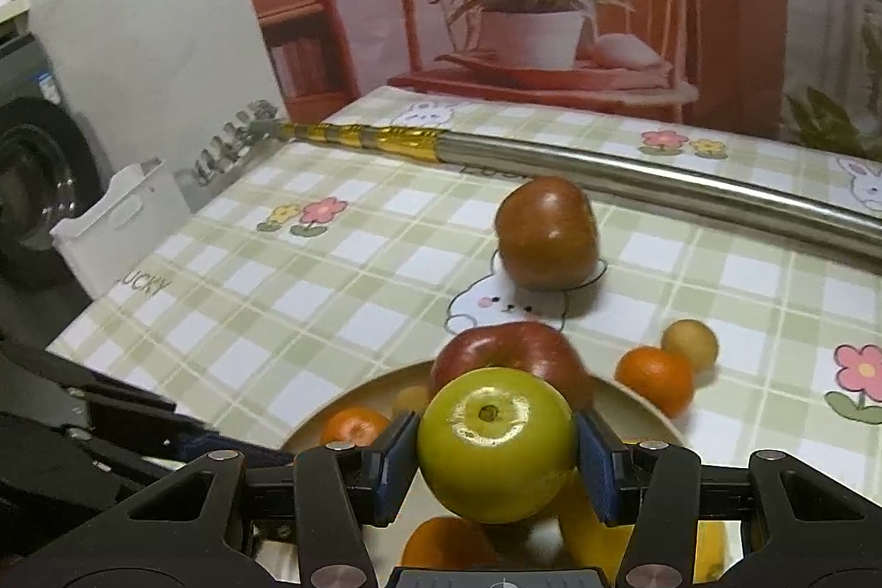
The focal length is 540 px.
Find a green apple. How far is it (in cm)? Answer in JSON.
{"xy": [496, 444], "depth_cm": 12.3}
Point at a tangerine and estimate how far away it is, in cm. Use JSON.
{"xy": [654, 380], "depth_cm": 22.6}
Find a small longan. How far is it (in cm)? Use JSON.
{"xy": [691, 343], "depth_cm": 24.7}
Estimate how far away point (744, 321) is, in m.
0.279
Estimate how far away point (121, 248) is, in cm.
98.6
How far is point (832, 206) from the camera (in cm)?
29.9
